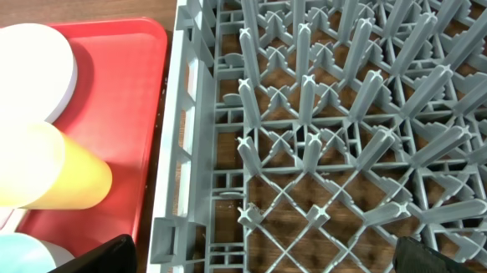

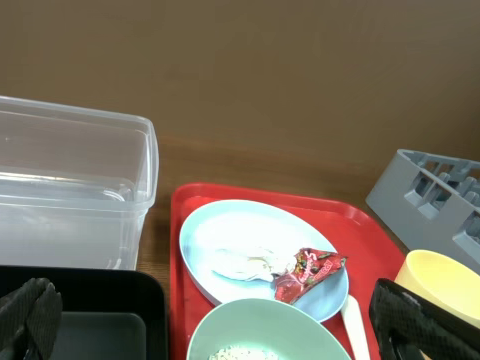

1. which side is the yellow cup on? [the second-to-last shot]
left
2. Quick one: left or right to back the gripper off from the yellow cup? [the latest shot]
left
